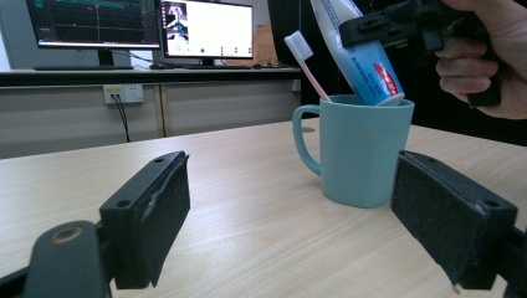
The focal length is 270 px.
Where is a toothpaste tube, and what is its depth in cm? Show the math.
Pixel: (361, 58)
Edge pixels: (336, 61), (377, 41)
Size in the image = sqrt((377 - 336)**2 + (61 - 41)**2) = 46 px
Physical size ~ 4.1 cm
Distance from the camera = focal length * physical size / size in the image = 270 * 4.1 / 46 = 24.1 cm
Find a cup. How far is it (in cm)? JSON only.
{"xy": [364, 130], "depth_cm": 23.4}
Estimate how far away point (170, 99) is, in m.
1.434
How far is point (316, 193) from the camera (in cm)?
29.7
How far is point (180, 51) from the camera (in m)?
1.681
